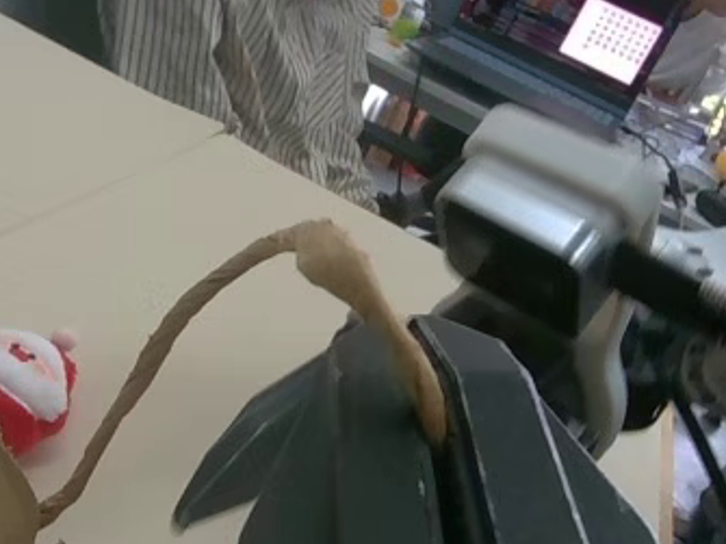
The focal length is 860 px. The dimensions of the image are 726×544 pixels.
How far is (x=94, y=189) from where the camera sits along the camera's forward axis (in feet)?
1.809

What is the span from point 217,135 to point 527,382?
70.5 centimetres

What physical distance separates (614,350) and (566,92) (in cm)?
111.3

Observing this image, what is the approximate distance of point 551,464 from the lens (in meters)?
0.068

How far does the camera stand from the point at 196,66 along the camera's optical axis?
2.839ft

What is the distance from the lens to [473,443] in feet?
0.224

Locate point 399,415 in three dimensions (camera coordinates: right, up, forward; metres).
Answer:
(0.003, -0.012, 0.071)

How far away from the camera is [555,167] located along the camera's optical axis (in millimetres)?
203

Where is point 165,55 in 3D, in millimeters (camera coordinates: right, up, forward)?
(-200, 220, 856)

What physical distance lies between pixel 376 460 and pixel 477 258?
0.145 m

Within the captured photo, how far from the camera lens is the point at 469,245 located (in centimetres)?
20.7

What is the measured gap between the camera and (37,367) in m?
0.337

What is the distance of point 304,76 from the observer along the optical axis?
1.016 m

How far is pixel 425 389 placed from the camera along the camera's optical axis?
0.073m

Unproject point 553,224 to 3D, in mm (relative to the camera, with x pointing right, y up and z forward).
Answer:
(43, 11, 196)

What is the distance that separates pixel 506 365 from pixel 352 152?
1066 mm

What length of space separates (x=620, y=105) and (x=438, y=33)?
28.8 cm

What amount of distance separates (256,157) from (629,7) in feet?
2.368
